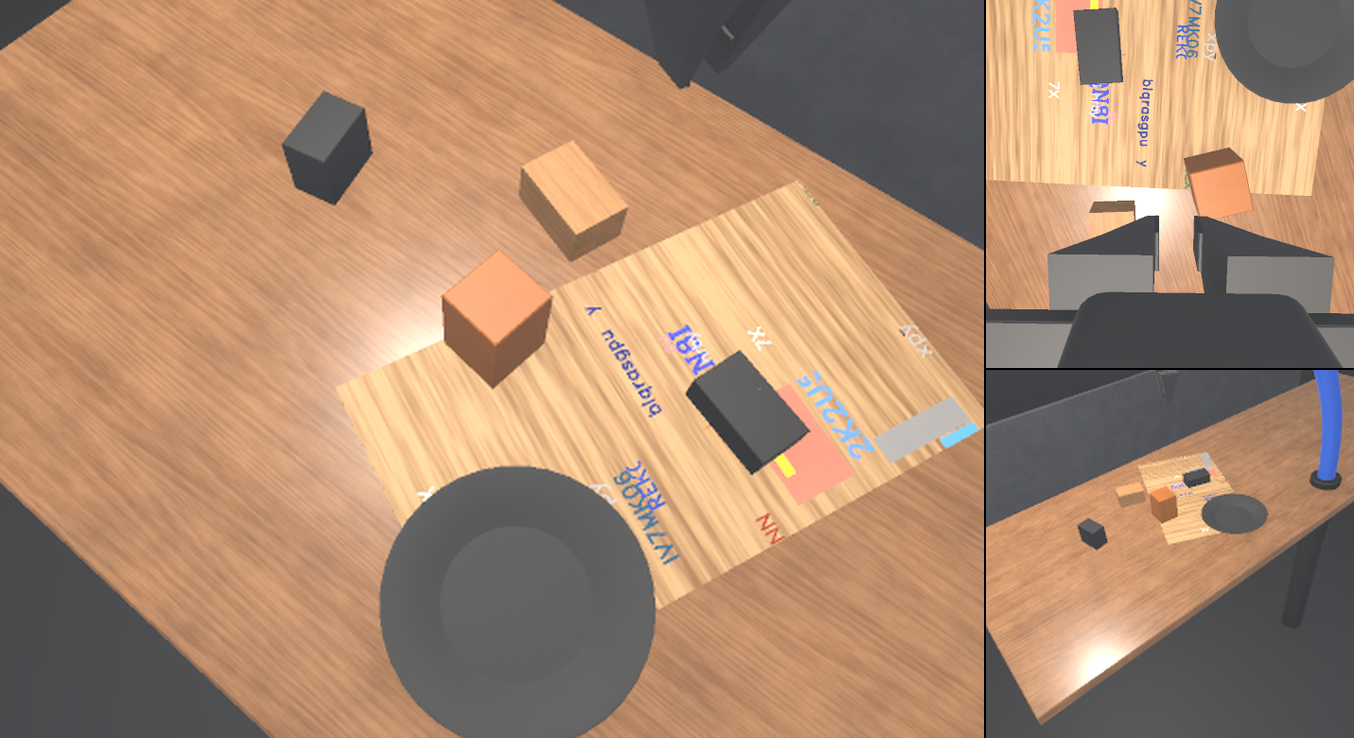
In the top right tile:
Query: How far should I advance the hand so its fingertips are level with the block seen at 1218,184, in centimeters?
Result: 23.1 centimeters
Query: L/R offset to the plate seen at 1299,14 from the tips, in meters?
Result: Right 0.150 meters
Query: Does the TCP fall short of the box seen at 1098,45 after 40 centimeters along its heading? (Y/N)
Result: N
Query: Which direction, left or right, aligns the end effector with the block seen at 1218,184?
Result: Right
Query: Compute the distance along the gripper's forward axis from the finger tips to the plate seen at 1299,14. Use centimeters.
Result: 30.1 centimeters
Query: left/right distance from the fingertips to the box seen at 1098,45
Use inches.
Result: Left 2.8 inches
